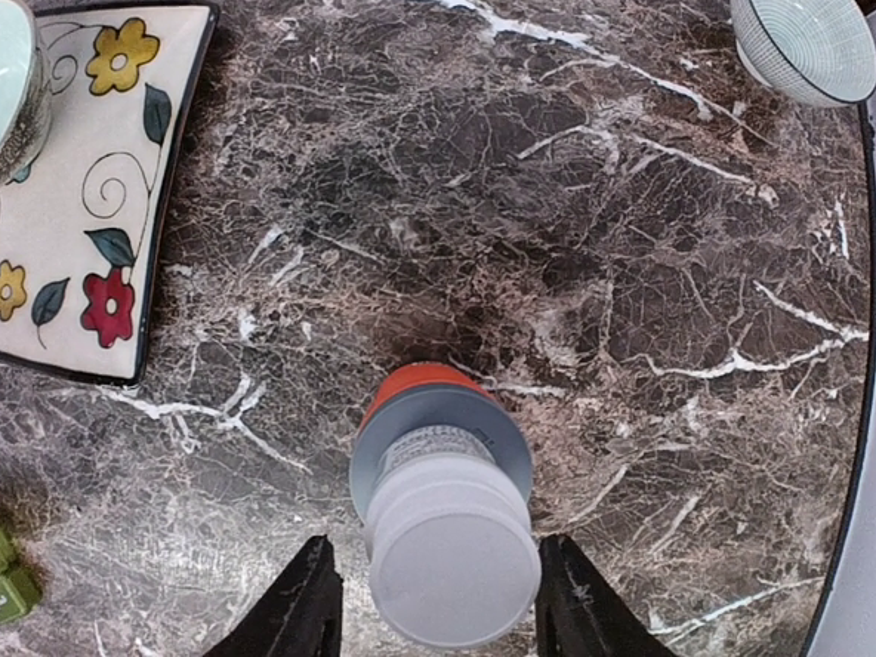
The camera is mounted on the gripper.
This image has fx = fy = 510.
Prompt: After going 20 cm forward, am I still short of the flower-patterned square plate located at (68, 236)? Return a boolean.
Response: False

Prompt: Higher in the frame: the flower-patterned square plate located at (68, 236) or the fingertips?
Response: The flower-patterned square plate located at (68, 236)

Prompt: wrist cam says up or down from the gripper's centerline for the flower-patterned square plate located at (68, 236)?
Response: up

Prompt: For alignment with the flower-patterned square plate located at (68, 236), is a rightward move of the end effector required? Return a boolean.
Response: False

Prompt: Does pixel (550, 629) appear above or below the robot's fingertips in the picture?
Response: Below

